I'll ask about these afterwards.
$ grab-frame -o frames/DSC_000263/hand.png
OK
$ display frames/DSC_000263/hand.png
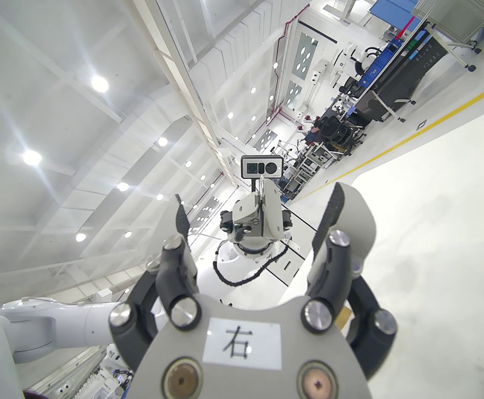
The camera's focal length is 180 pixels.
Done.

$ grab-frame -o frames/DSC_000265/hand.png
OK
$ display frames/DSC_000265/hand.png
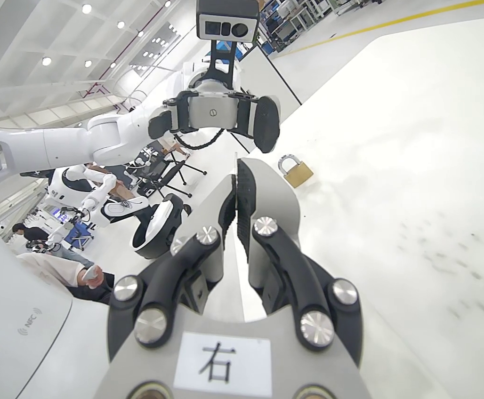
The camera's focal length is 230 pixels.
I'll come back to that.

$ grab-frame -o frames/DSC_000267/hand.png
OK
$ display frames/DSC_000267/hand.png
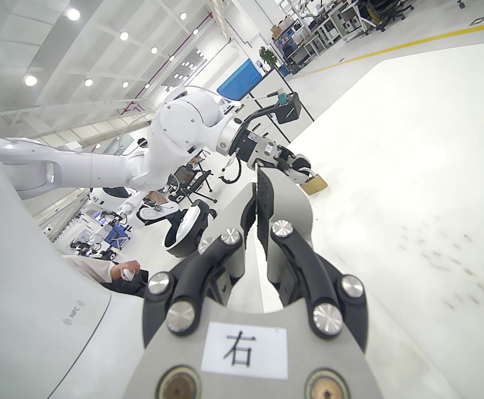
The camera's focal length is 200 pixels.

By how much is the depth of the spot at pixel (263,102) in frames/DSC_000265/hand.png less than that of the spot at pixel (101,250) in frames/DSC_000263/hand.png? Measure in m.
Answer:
3.93 m.
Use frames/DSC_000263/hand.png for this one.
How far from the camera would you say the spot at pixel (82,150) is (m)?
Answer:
2.68 m.
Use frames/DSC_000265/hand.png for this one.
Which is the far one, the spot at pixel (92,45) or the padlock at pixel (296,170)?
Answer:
The spot at pixel (92,45).
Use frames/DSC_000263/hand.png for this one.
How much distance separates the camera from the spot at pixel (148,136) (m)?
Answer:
3.37 m.
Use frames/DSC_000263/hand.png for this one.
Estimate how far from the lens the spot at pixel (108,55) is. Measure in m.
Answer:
2.27 m.
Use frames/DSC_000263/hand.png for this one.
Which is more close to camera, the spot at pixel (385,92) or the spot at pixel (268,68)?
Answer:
The spot at pixel (385,92).
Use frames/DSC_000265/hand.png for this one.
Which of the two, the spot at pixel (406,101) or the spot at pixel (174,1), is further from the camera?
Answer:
The spot at pixel (174,1).
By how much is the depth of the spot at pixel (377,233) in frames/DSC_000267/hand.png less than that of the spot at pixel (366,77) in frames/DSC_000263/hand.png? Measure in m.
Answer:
2.35 m.
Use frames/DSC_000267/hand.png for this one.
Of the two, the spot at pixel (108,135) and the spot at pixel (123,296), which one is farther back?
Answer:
The spot at pixel (108,135).
